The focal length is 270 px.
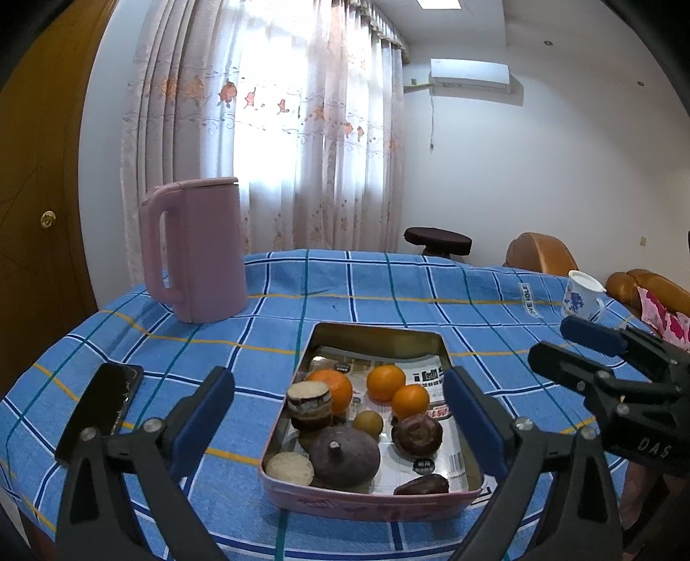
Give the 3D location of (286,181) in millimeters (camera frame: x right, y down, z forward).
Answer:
(-265, -598, 1274)

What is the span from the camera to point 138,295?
0.366 meters

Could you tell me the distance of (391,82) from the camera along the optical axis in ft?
5.920

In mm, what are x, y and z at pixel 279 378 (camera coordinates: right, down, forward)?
(-63, 90, 269)

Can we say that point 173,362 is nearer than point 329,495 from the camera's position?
No

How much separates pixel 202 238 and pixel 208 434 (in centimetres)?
31.5

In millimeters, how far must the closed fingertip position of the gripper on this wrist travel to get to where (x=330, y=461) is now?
74

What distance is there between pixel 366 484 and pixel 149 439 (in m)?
0.167

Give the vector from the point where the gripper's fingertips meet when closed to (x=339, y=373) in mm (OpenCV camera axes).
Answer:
(2, 38, 108)

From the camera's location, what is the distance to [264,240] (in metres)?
1.262

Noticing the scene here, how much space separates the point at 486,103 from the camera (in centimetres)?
172.7

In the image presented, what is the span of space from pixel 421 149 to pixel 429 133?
0.638 ft

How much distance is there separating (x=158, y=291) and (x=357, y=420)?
29.2cm

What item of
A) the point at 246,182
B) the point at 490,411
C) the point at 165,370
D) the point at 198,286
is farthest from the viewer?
the point at 246,182

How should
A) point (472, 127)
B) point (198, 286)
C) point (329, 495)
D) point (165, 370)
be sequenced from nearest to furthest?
1. point (329, 495)
2. point (165, 370)
3. point (198, 286)
4. point (472, 127)

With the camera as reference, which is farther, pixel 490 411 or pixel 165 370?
pixel 165 370

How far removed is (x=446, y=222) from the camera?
2.397 metres

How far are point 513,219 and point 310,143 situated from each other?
198.6cm

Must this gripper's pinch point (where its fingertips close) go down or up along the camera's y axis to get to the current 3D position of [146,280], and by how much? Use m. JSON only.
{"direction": "up", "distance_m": 0.054}

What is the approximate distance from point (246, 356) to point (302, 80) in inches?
58.58

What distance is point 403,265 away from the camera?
493 mm

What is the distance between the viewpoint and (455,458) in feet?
0.585

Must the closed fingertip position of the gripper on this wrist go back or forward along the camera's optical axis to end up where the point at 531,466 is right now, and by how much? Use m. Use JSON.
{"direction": "back", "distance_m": 0.086}

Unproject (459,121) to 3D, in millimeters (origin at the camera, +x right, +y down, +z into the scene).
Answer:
(1188, -1687, 1959)

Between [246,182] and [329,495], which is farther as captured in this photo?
[246,182]

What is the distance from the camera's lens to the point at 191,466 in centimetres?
6.3

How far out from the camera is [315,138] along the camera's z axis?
1266 mm
